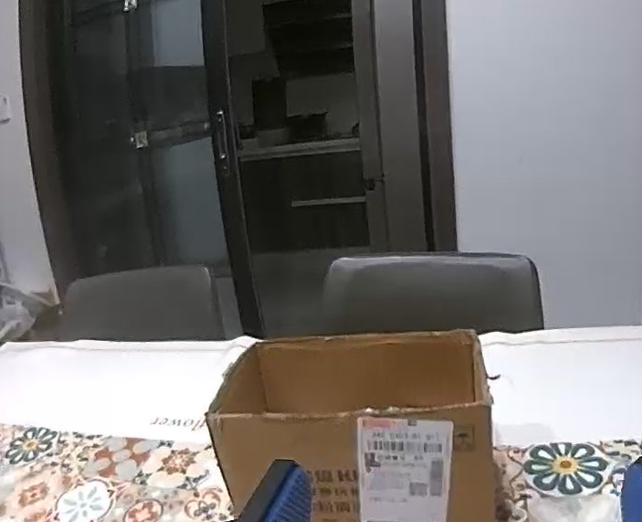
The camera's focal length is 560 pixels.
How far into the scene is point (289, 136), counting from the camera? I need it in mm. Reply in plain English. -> Point (289, 136) appears at a camera distance of 4002 millimeters.
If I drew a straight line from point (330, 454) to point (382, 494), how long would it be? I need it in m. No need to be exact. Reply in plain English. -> Taking depth into account, point (330, 454) and point (382, 494) are 0.06 meters apart.
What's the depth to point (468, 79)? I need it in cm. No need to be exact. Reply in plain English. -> Point (468, 79) sits 152 centimeters from the camera.
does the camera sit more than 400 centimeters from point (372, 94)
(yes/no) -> No.
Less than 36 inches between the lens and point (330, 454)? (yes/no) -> Yes.
